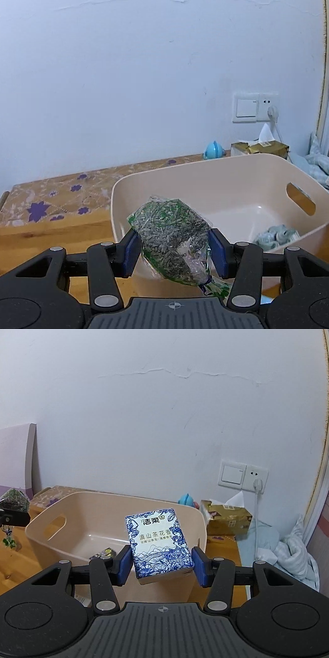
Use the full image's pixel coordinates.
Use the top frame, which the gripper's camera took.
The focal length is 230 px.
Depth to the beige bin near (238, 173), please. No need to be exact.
41cm.
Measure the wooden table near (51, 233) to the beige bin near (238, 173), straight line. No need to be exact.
38cm.
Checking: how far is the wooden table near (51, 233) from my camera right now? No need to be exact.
41cm.
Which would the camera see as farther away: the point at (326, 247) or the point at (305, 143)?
The point at (305, 143).
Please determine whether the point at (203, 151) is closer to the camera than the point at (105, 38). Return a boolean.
False
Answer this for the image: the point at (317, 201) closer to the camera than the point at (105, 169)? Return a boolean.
True
